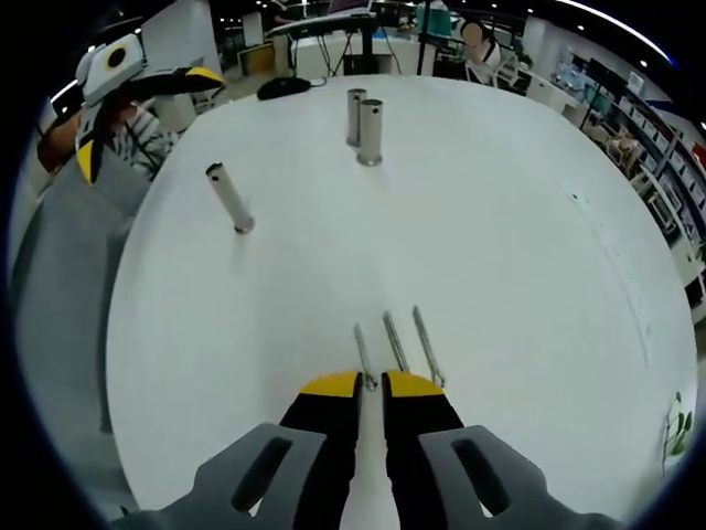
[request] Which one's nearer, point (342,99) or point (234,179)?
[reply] Point (234,179).
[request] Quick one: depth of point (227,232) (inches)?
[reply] Approximately 6.8 inches.
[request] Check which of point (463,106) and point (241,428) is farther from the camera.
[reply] Point (463,106).
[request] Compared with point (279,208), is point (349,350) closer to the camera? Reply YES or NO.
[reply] YES.
